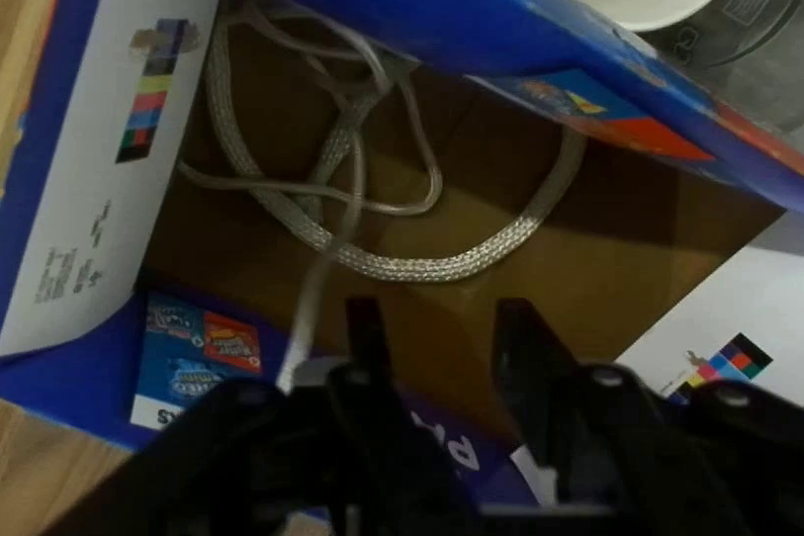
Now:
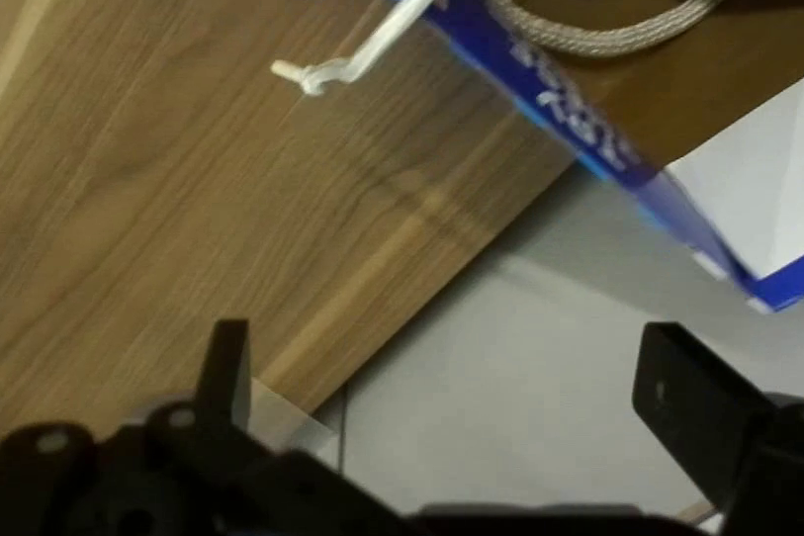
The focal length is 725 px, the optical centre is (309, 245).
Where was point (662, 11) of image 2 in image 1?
[498, 230]
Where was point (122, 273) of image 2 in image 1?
hidden
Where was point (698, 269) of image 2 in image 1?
hidden
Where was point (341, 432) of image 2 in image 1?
out of view
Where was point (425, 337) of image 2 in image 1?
hidden
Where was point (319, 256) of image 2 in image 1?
hidden
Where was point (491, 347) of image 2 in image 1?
out of view
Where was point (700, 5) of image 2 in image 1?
[531, 222]
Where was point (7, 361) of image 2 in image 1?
out of view
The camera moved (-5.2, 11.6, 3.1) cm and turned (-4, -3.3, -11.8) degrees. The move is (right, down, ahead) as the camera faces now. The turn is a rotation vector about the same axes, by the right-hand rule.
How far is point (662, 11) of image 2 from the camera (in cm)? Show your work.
Same point in image 1: (498, 230)
Lens distortion: small
Corrected for the turn = (498, 230) rotated by (4, 3.3, 11.8) degrees = (548, 223)
Shift in y = 223 − 11 = 212 px
Pixels from centre = 223 − 245 = -22 px
Depth = (focal length × move down − pixels from centre × move ahead) / shift = (725 × 11.6 − (-22) × 3.1) / 212 = (8410 − (-68.2)) / 212 = 8478.2 / 212 = 40.0 cm
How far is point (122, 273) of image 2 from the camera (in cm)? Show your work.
Same point in image 1: hidden, so can't triangulate
Depth by eye ≈ 53.9 cm
